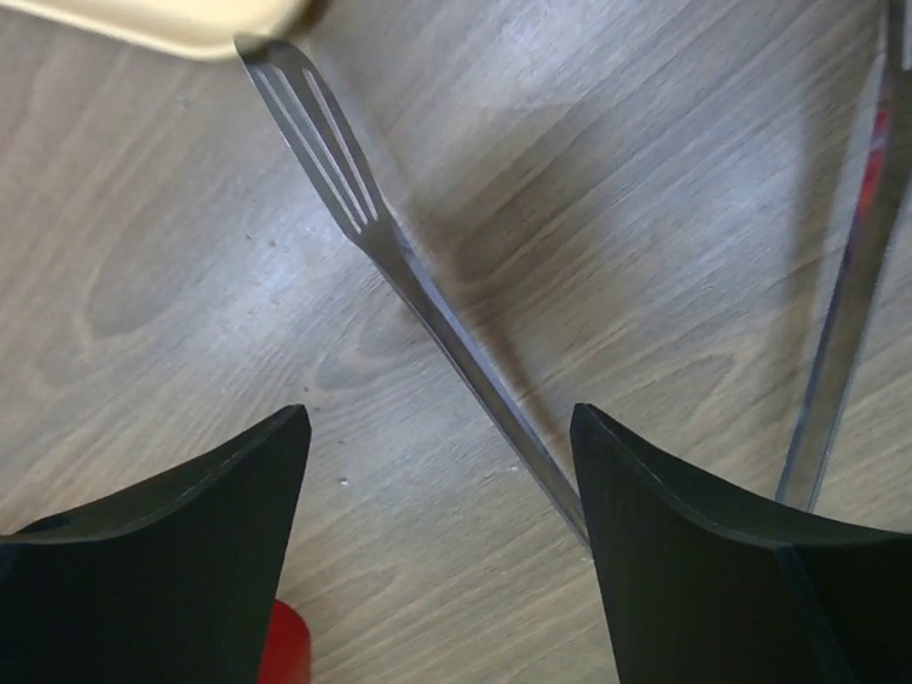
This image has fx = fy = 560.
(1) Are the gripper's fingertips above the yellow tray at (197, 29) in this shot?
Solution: No.
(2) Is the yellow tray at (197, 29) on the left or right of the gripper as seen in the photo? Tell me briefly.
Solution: Looks like left.
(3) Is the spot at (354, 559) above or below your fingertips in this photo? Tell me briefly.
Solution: In the photo, the spot at (354, 559) is below the fingertips.
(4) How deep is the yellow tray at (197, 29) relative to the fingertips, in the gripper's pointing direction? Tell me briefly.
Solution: 9.0 cm along the approach axis.
